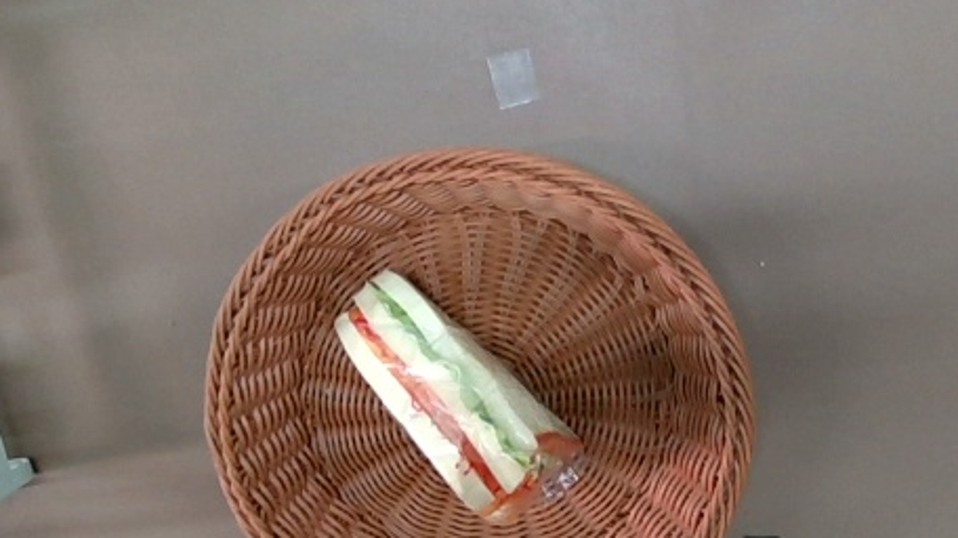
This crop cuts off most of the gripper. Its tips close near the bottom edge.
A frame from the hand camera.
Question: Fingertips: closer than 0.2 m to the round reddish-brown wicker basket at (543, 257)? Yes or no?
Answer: no

